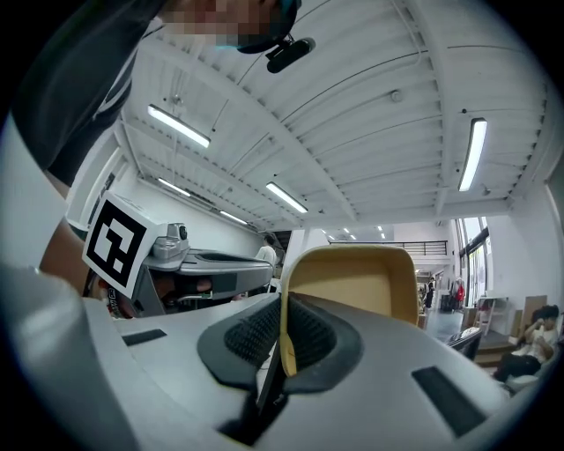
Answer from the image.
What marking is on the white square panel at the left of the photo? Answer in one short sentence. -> It has a black and white square marker pattern, like a fiducial tag.
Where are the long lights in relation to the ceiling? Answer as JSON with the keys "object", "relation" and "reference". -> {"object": "long lights", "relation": "on", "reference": "ceiling"}
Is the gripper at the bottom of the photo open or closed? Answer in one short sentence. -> The gripper looks closed on the edge of the yellowish-tan object.
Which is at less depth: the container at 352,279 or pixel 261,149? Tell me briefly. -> Pretty sure it's the container at 352,279.
